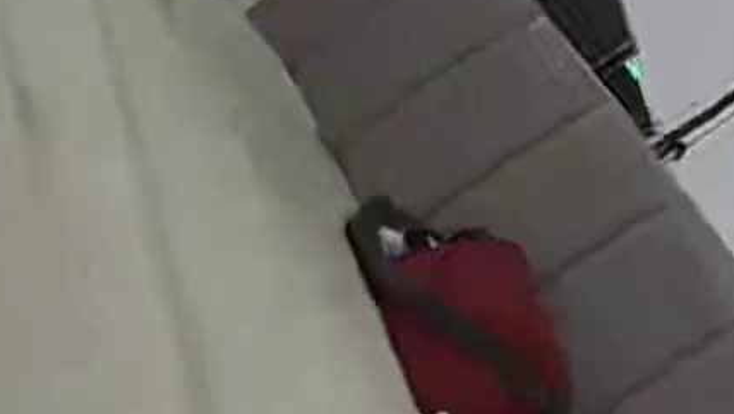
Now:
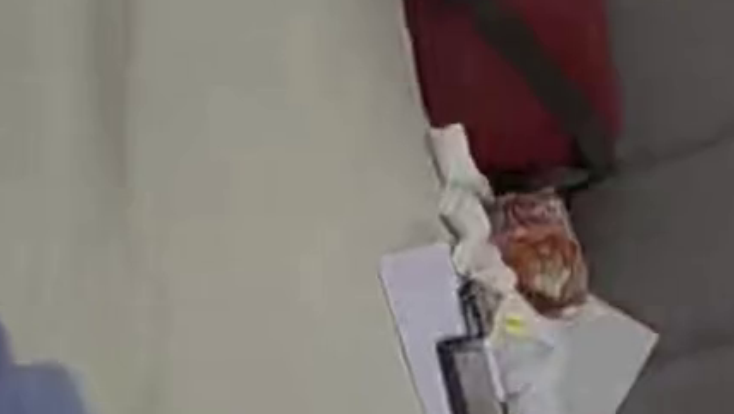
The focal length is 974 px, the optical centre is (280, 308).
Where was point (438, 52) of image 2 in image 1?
[418, 360]
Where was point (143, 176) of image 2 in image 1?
out of view
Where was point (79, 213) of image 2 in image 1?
out of view
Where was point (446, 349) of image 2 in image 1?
out of view
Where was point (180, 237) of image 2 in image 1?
out of view
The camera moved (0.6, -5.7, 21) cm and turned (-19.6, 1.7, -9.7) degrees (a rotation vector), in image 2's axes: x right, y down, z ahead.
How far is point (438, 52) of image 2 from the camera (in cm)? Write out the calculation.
Match in image 1: (418, 360)
Lens distortion: too large to triangulate
Depth ≈ 74.0 cm
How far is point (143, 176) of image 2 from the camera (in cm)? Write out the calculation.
Match in image 1: out of view, so can't triangulate
Depth ≈ 32.6 cm
